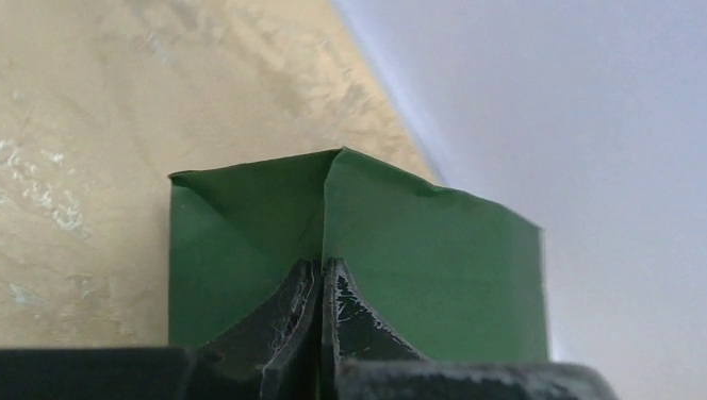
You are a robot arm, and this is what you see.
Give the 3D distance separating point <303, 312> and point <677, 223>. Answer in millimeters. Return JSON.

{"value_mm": 304}

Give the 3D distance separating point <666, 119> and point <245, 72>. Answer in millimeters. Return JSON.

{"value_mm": 253}

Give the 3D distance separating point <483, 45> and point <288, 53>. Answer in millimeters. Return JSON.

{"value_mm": 133}

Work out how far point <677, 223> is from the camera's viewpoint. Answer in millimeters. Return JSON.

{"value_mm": 303}

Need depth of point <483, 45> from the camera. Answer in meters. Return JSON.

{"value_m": 0.313}

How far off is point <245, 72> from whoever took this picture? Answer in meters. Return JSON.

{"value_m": 0.279}

